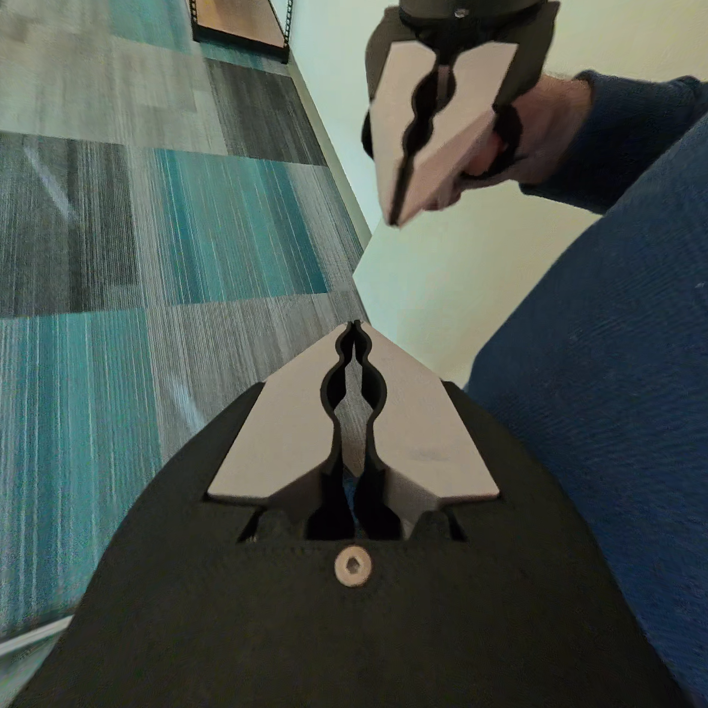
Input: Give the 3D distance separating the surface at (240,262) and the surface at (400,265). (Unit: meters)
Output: 0.73 meters
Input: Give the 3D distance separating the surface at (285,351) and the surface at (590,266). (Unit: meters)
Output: 1.17 meters
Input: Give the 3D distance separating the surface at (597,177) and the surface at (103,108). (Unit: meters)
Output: 2.17 meters
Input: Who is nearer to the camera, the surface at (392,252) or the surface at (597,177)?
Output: the surface at (597,177)
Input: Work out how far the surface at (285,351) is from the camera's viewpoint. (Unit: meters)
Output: 1.26 meters
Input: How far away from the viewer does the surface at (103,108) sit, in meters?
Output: 1.50 meters
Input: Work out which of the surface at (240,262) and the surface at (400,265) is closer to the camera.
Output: the surface at (400,265)
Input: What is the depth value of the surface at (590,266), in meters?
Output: 0.17 meters
